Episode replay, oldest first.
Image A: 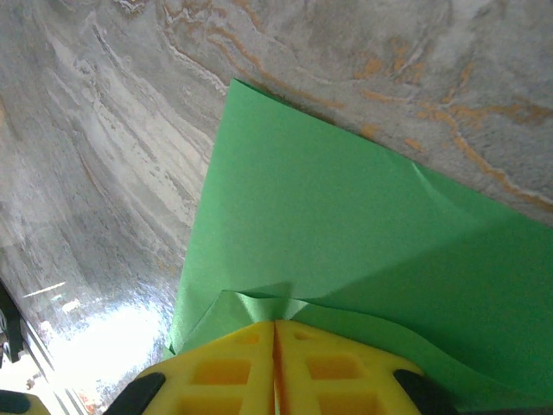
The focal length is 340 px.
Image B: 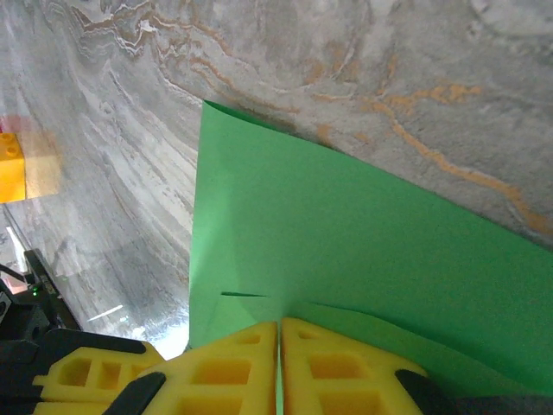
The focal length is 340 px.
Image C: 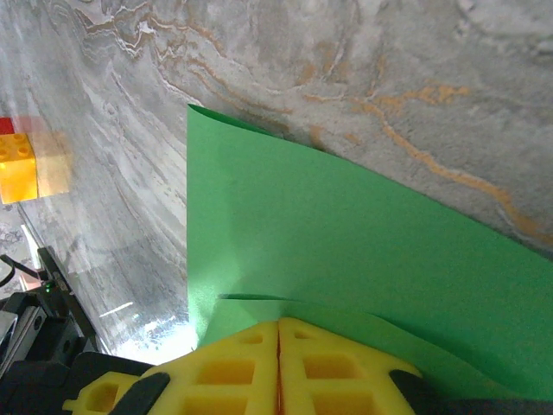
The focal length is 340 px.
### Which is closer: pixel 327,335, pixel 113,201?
pixel 327,335

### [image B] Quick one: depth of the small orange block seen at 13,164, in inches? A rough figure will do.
13 inches

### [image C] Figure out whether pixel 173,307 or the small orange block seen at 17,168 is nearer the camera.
pixel 173,307

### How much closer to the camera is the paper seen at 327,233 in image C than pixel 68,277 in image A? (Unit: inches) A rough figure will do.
5 inches

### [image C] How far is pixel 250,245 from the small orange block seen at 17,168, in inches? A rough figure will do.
14 inches

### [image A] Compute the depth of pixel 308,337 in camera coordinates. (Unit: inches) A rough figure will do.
3 inches

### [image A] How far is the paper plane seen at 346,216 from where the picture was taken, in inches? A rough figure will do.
3 inches

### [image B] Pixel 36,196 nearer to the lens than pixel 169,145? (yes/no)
no

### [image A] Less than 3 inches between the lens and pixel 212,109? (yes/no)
no

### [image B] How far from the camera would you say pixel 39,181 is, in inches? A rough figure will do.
12 inches

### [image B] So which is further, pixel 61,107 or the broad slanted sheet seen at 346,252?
pixel 61,107

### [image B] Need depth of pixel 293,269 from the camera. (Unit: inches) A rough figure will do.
3 inches

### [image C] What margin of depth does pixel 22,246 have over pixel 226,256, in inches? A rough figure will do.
21 inches

